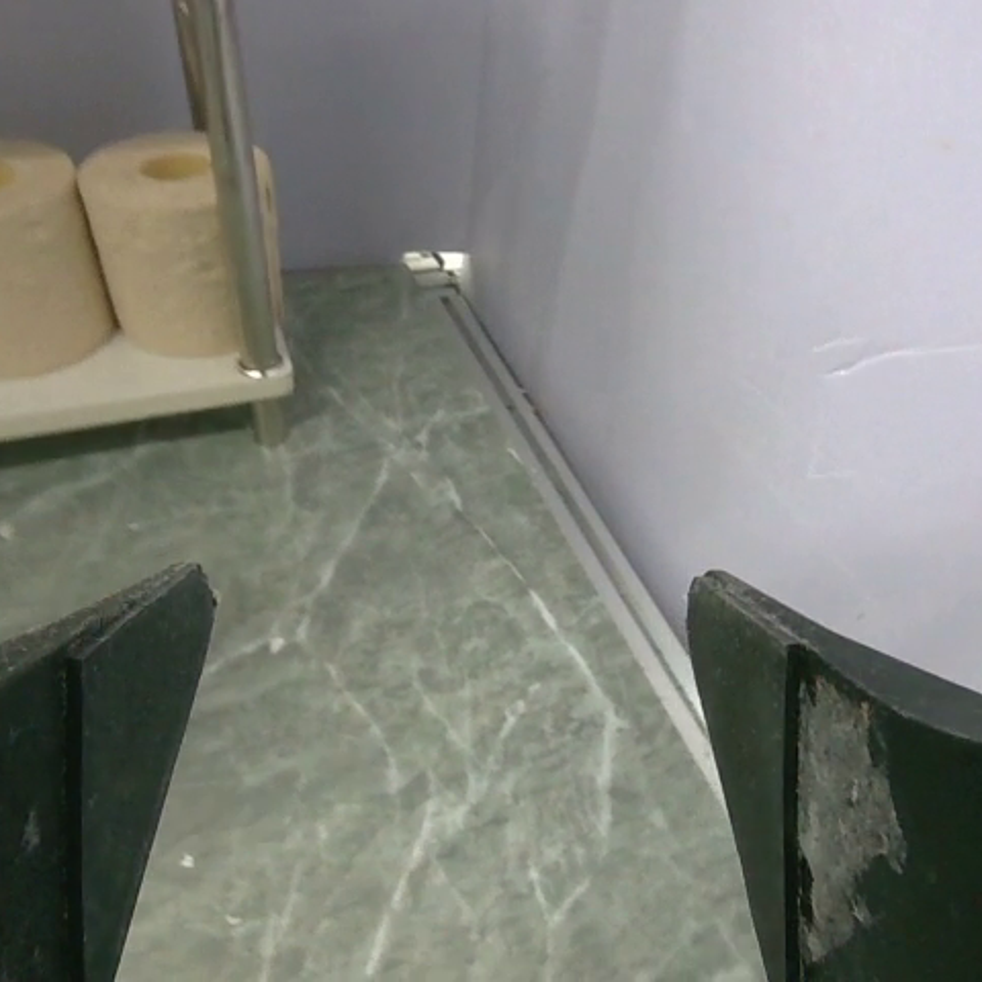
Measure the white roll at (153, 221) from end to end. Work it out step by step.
Physical span ≈ 13.9 cm
Edge pixels: (138, 137), (177, 354)
Span in the image = √((177 - 138)² + (354 - 137)²) = 220 px
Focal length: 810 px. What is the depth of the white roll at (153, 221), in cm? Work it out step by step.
Distance from the camera = focal length · physical span / span in the image = 810 · 13.9 / 220 = 51.2 cm
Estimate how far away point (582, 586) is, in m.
0.509
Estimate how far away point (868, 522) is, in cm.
36.3
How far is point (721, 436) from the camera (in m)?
0.456
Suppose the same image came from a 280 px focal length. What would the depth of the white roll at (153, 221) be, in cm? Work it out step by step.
Distance from the camera = focal length · physical span / span in the image = 280 · 13.9 / 220 = 17.7 cm
